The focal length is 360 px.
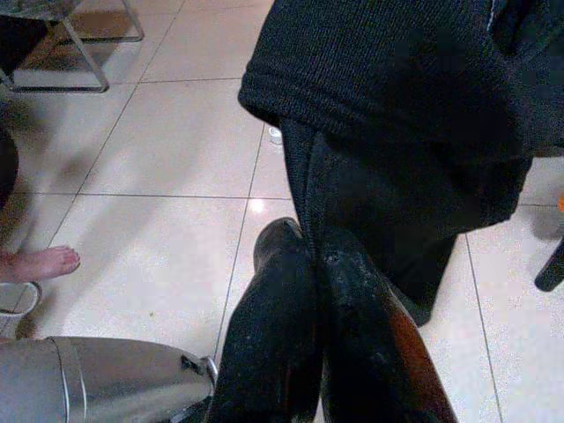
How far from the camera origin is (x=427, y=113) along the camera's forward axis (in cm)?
9.2

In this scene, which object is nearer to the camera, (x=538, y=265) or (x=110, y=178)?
(x=538, y=265)

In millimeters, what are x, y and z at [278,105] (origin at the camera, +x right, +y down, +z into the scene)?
(0, -24, 83)

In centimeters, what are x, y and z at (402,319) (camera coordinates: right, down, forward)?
(2.1, 1.9, 6.2)

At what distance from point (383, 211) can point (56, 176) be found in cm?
120.6

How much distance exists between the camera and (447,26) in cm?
7.8

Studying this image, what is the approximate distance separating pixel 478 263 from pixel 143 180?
2.932 feet

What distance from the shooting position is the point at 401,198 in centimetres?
12.8

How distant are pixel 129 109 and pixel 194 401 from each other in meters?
1.086

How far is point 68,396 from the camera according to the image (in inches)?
10.35

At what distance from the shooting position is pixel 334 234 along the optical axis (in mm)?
79

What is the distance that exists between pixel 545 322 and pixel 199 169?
890 mm

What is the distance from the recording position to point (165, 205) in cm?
96.9

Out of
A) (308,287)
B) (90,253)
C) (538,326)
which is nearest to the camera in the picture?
(308,287)

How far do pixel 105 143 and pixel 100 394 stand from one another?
3.375 ft

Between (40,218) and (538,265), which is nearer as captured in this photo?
(538,265)

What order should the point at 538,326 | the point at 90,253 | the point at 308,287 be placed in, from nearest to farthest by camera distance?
the point at 308,287 < the point at 538,326 < the point at 90,253

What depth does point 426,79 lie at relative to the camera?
0.282ft

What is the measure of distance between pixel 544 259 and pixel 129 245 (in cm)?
96.7

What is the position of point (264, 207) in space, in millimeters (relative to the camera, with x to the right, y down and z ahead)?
(-41, -4, 931)

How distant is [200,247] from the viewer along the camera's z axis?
0.887 metres

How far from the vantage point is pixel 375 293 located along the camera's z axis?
6.4 cm

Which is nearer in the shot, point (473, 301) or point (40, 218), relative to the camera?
point (473, 301)
